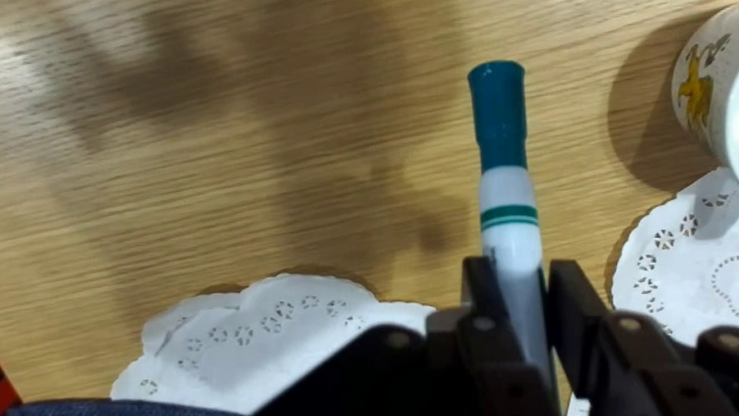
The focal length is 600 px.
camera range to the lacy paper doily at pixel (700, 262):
34.1 centimeters
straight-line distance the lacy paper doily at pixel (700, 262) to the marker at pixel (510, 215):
22.9 centimeters
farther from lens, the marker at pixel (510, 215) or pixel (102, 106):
Pixel (102, 106)
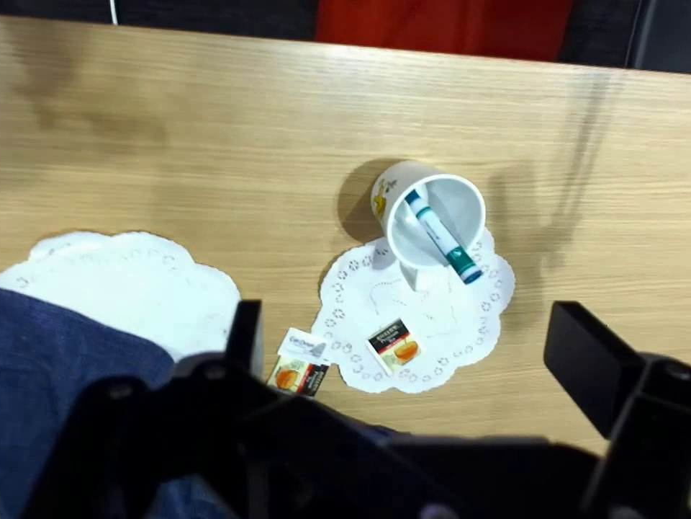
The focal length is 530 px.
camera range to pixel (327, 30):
115.8 centimeters
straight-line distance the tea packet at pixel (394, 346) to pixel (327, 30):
80.0 centimeters
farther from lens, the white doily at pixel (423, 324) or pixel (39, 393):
The white doily at pixel (423, 324)
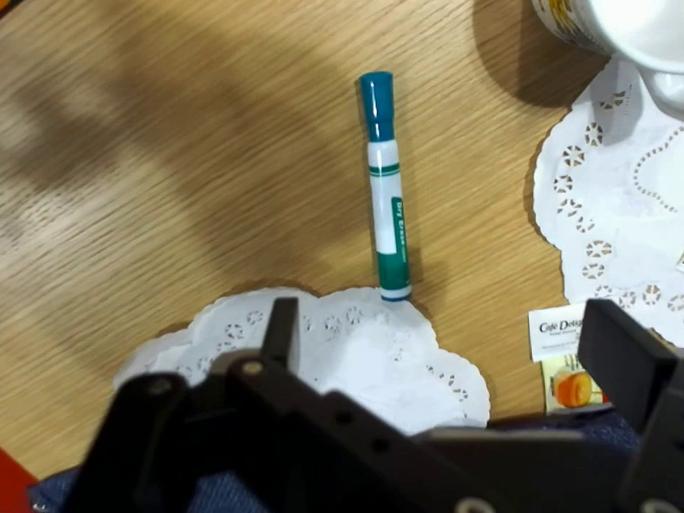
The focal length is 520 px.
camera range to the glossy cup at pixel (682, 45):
21.2 centimeters
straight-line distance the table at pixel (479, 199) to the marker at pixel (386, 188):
5.9 centimeters
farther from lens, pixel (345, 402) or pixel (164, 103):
Pixel (164, 103)
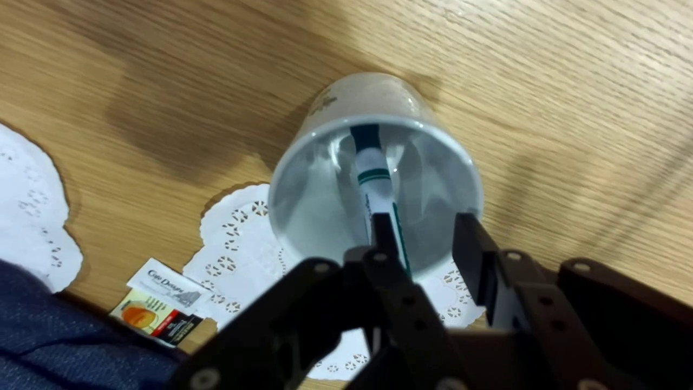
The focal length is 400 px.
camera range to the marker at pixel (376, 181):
19.7 centimeters
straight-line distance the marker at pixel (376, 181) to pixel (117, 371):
27.4 centimeters
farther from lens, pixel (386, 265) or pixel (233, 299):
Pixel (233, 299)
